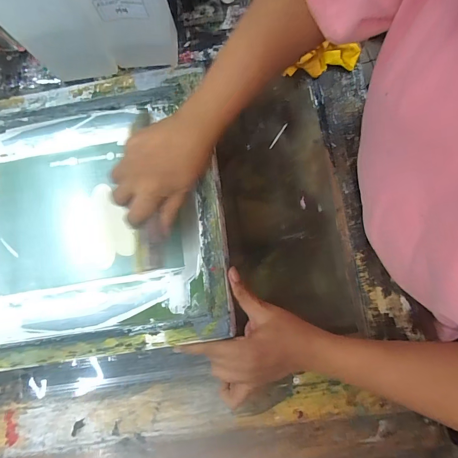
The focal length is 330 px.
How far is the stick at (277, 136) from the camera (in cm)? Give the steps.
Opposite edges: (287, 122), (269, 149)
Actual size ≈ 4.8 cm
Apparent size = √((287 - 269)² + (149 - 122)²) = 32 px
Depth = focal length × actual size / apparent size = 330 × 4.8 / 32 = 49.5 cm
